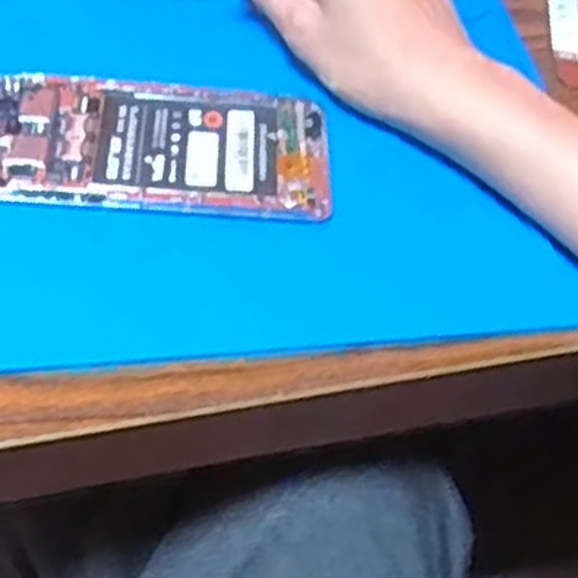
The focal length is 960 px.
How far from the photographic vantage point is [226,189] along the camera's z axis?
0.380 meters

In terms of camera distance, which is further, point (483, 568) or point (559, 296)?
point (483, 568)

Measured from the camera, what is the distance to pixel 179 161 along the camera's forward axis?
38.7 cm

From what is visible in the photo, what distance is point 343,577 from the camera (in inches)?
15.46

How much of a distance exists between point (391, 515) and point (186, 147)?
17.8 centimetres

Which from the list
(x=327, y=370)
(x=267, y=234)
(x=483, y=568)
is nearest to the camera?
(x=327, y=370)

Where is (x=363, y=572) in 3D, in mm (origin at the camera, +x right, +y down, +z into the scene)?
(31, 118, 398)

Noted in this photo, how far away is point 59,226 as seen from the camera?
1.179 ft

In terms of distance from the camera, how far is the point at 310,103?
1.371 feet

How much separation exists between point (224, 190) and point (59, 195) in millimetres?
64

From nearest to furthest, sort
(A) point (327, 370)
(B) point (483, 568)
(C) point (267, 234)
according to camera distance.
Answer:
1. (A) point (327, 370)
2. (C) point (267, 234)
3. (B) point (483, 568)

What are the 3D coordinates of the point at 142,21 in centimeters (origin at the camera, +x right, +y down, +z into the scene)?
(-6.9, -12.5, 44.9)

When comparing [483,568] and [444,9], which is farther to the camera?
[483,568]

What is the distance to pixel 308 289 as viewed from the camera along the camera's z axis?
37.6 centimetres

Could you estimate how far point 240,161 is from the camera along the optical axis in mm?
390

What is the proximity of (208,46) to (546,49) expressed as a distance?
16.0cm

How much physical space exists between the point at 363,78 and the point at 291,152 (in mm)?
44

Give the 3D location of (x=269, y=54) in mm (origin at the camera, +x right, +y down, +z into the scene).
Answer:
(-9, -106, 441)

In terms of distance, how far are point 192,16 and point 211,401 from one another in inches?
8.22

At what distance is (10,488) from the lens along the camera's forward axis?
33.2 cm

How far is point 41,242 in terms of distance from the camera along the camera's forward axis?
355mm

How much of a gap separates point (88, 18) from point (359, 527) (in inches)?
10.27
